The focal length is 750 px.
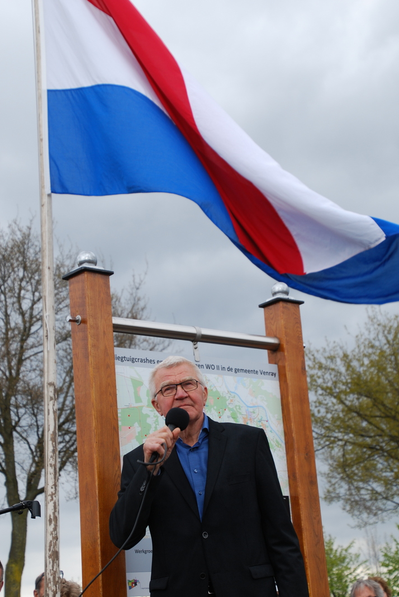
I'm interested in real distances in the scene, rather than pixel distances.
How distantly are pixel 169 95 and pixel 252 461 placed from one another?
274 centimetres

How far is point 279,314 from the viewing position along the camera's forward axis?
5401 millimetres

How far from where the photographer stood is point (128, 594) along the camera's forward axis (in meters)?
4.02

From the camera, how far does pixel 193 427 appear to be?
13.2 feet

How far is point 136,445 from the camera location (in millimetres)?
4300

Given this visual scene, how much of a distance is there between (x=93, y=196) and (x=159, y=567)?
2.32 metres

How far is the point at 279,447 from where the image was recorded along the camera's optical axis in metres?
5.08

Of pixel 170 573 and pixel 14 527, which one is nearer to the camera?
pixel 170 573

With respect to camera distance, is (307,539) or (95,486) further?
(307,539)

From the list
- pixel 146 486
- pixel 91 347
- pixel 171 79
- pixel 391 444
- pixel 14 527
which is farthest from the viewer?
pixel 391 444

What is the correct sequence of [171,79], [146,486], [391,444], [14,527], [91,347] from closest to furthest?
[146,486] → [91,347] → [171,79] → [14,527] → [391,444]

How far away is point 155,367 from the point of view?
4.48 m

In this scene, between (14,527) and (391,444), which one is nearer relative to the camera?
(14,527)

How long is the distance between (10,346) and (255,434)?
47.3ft

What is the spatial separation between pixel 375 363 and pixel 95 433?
2310cm

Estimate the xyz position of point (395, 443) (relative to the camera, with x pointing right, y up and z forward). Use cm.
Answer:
(657, -486, 2492)

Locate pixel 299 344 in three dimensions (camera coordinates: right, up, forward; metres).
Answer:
(0.73, -0.34, 5.44)

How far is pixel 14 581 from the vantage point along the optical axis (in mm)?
16259

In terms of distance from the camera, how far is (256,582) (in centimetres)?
365

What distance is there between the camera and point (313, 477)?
5.10 m

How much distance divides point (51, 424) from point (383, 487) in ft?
72.7

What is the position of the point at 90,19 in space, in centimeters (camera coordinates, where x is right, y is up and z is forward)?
(-77, 196, 527)

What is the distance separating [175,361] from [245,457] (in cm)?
66
